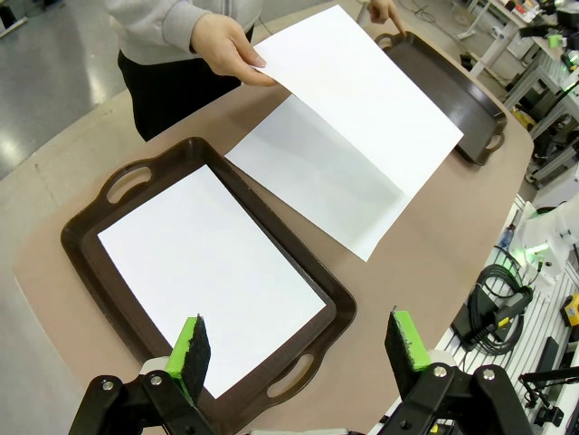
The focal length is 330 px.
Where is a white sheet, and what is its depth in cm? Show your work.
Pixel: (294, 154)
Edge pixels: (258, 126), (391, 225)
Size in the image = √((391 - 258)² + (225 - 126)²) = 166 px
True size ≈ 29.9 cm
Depth = focal length × true size / size in the image = 330 × 29.9 / 166 = 59.4 cm
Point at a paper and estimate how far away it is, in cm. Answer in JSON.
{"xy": [190, 253], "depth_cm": 46.5}
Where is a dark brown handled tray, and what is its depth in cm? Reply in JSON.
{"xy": [230, 411], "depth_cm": 39.2}
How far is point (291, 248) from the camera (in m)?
0.49
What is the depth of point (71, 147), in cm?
142.1
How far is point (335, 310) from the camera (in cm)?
47.6
